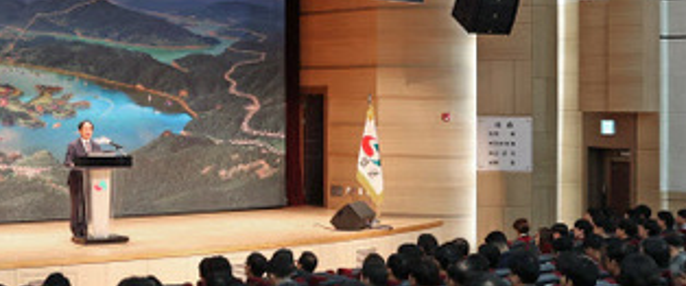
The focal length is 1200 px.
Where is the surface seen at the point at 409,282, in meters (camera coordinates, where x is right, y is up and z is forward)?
(0.37, -0.79, 6.74)

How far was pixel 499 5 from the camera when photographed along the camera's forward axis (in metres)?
12.2

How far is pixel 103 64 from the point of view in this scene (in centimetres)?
1384

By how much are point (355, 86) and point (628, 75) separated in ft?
11.1

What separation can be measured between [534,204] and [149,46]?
16.3 feet

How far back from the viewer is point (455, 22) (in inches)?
575

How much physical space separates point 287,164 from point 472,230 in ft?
8.65

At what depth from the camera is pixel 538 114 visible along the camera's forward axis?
47.5 ft

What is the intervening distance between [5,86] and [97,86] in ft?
3.54

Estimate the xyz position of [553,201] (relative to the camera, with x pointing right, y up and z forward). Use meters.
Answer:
(2.59, -0.73, 14.75)

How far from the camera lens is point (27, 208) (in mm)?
13511

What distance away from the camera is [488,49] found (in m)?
14.5

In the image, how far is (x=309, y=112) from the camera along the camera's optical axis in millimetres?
15896

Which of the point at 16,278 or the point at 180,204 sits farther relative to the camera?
the point at 180,204

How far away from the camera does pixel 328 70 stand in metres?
15.4

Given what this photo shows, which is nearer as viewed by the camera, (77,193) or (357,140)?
(77,193)

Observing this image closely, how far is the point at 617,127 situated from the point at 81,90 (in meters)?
6.30

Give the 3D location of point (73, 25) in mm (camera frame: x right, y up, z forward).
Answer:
(-3037, 1328, 13602)

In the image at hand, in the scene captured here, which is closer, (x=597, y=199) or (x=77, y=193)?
(x=77, y=193)

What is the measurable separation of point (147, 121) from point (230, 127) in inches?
46.7

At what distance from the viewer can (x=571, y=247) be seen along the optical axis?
836 cm
